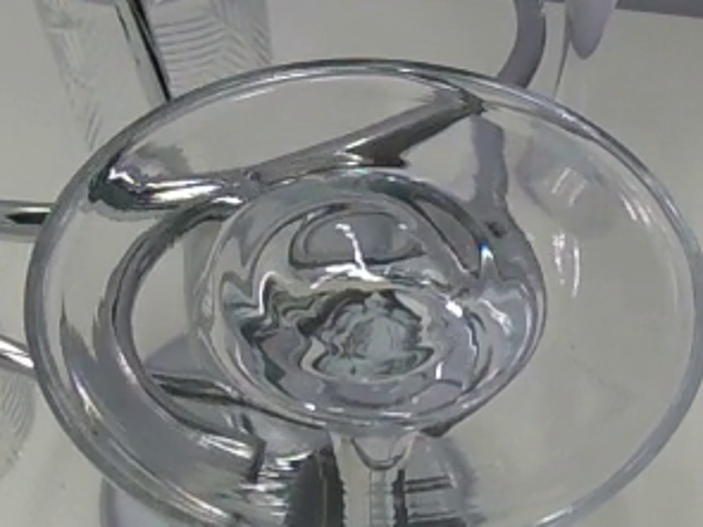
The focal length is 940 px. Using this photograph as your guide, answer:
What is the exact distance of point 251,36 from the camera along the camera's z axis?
1.021ft

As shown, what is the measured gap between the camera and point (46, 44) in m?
0.578

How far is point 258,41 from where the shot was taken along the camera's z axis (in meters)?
0.318

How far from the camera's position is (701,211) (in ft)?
1.515

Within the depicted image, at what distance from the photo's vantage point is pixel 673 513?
0.359 metres

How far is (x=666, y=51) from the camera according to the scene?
543 millimetres

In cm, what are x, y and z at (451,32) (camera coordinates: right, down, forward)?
(6.0, -13.5, 56.4)

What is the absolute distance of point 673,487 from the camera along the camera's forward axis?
0.366m

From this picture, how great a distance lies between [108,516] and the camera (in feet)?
1.229

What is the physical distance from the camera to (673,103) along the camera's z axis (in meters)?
0.513
